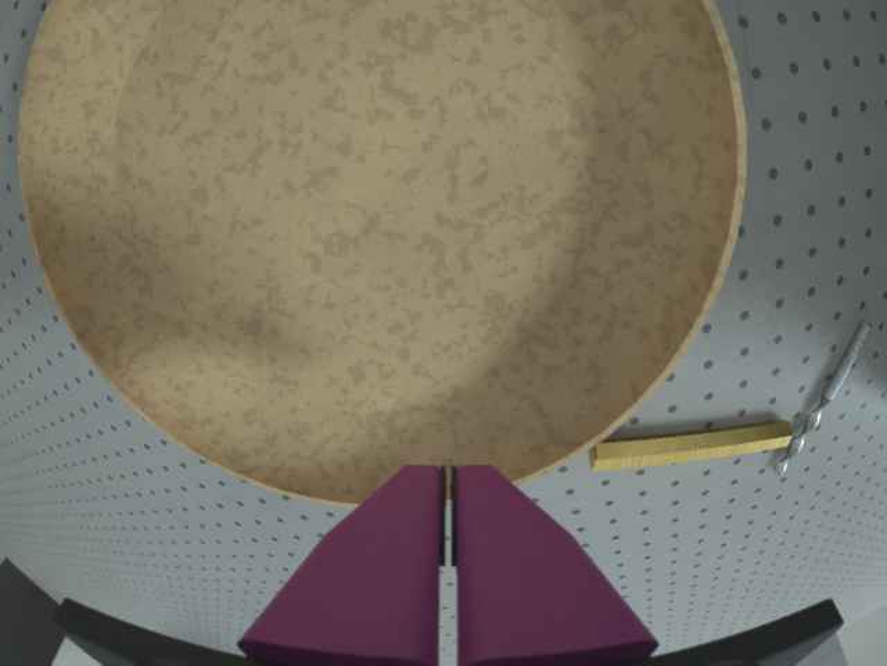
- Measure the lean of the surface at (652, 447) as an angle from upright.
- 30 deg
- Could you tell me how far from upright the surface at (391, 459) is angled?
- 56 deg
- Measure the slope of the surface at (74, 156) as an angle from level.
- 29 deg
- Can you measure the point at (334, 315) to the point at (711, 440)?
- 11 centimeters
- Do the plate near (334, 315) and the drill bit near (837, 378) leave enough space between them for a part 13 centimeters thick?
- no
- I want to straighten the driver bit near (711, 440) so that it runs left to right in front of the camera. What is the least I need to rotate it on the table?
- 5 deg
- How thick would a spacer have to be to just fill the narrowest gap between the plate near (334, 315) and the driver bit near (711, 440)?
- 2 centimeters
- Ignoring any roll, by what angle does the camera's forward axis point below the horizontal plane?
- 60 deg
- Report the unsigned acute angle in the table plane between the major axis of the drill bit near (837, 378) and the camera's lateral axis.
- 82 deg
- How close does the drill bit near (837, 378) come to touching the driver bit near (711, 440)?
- 1 centimeter
